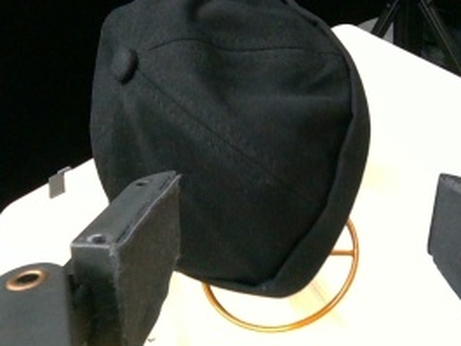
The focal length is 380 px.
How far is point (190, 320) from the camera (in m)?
0.349
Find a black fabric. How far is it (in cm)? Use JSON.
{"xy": [230, 105], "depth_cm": 17.1}
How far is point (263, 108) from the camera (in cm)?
17.8
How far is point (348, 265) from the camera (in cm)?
34.7
